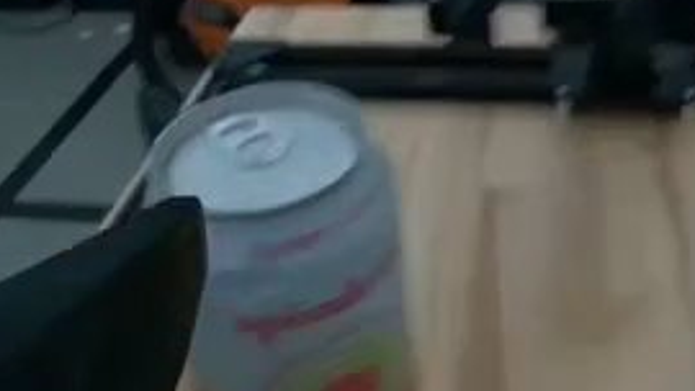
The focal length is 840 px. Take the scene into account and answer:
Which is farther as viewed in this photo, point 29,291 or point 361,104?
point 361,104

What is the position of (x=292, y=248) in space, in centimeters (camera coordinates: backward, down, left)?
(-19.7, 1.2, 1.2)

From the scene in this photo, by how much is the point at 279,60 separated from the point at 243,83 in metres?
0.047

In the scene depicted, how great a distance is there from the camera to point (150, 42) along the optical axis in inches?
92.04

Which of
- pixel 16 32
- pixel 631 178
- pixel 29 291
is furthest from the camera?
pixel 16 32

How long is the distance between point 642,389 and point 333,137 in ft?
1.135

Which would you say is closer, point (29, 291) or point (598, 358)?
point (29, 291)

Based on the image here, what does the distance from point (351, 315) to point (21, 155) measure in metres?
2.318

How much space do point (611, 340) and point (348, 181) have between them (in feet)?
1.196

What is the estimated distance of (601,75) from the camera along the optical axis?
2.291 feet

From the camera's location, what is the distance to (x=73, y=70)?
2695 mm

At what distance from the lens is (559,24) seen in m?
0.458

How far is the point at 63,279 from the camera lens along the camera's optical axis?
0.084 m

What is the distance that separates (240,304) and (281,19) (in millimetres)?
726

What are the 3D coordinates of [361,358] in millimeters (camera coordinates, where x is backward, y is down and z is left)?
(-222, 42, -4)

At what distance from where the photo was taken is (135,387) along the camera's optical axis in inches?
3.56

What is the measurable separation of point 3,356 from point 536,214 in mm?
566

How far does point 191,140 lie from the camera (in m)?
0.219

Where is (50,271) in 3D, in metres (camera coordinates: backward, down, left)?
(-0.087, 0.007, 0.029)

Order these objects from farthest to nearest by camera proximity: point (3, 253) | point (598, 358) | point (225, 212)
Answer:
point (3, 253)
point (598, 358)
point (225, 212)

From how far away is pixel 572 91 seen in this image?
69.9cm

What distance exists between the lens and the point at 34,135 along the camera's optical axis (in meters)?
2.431

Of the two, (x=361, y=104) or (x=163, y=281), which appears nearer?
(x=163, y=281)
